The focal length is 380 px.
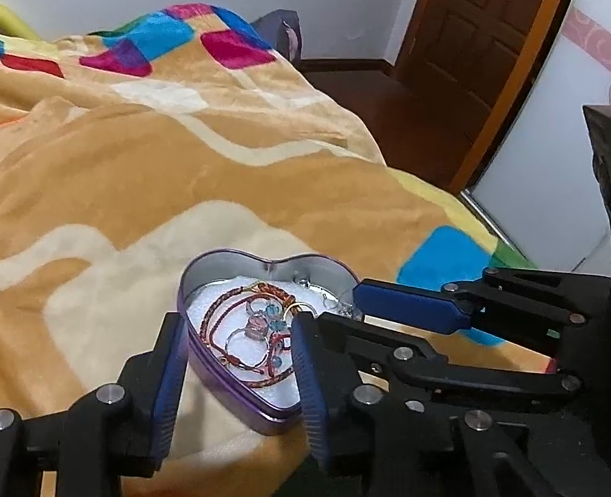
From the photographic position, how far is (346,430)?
7.7 cm

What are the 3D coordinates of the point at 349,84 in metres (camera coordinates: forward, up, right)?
(1.855, 0.864, 0.257)

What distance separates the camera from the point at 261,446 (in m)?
0.164

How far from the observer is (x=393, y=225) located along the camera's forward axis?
0.945ft

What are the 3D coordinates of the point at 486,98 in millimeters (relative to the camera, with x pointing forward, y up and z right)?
(1610, 719, 936)

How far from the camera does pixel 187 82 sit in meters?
0.532

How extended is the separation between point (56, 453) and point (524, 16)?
1.949m

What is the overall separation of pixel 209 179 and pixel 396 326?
16.4 centimetres

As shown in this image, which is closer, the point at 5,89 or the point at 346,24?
the point at 5,89

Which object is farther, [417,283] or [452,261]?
[452,261]

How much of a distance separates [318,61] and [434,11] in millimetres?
727

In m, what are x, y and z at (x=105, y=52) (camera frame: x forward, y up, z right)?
(0.528, 0.350, -0.343)

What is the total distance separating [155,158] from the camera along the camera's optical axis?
250 millimetres

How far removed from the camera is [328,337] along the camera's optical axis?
0.507ft

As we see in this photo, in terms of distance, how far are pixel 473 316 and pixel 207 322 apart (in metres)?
0.128

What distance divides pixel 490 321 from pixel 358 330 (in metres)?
0.064

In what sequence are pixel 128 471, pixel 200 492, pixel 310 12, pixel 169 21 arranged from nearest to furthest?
pixel 128 471 → pixel 200 492 → pixel 169 21 → pixel 310 12

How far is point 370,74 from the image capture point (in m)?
2.028

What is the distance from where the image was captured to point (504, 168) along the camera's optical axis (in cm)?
111.4

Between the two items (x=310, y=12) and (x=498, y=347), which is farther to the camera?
(x=310, y=12)

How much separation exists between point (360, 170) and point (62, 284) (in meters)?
0.261

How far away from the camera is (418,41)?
1.808 metres

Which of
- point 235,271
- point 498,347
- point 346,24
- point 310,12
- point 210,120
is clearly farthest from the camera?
point 346,24
